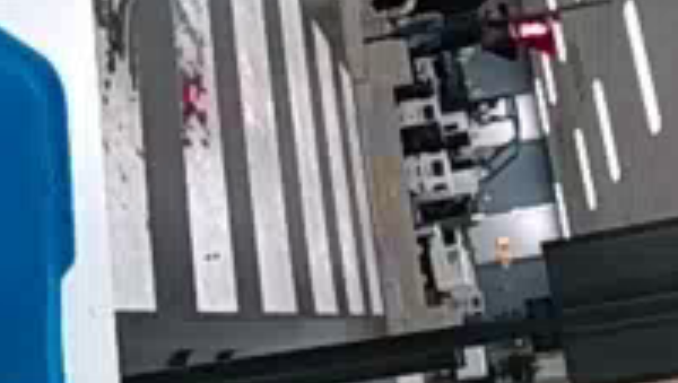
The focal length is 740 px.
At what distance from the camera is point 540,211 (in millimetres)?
8947

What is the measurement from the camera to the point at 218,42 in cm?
331.8

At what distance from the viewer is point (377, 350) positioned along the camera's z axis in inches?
62.40

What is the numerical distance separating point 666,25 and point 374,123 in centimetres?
296.0

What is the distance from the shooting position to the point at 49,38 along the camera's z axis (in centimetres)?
56.9

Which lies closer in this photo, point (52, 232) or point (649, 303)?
point (52, 232)

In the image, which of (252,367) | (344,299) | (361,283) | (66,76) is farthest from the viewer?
(361,283)

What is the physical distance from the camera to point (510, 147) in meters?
9.075

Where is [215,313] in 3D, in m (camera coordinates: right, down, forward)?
(-0.461, 0.459, 2.804)

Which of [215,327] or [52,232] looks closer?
[52,232]

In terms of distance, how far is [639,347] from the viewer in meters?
1.544

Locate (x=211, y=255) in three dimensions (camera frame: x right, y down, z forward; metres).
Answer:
(-0.485, 0.248, 2.865)

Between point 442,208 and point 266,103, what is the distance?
5647 millimetres

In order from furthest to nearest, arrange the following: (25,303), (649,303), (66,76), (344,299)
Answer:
(344,299) → (649,303) → (66,76) → (25,303)

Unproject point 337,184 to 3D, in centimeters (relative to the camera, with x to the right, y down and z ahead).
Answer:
(-0.4, -5.1, 539.2)

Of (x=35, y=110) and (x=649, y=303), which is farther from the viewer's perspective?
(x=649, y=303)

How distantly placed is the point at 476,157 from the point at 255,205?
602.2cm

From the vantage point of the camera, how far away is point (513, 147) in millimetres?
9070

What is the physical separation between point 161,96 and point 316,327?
1996mm

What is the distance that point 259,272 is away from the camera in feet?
11.087

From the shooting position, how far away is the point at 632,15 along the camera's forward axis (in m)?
6.257

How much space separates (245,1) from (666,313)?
292.7 cm

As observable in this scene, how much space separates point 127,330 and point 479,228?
735.5cm
